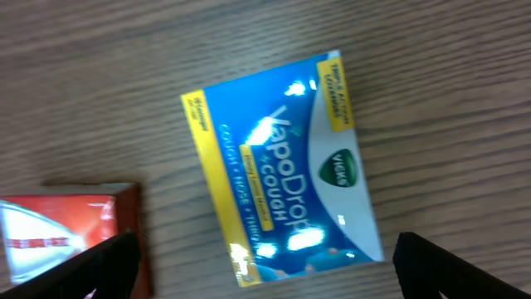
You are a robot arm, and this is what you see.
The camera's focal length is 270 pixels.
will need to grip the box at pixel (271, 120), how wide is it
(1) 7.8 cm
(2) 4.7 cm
1
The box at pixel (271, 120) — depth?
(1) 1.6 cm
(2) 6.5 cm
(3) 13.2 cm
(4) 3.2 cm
3
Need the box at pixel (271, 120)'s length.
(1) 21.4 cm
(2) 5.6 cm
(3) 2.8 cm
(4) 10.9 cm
4
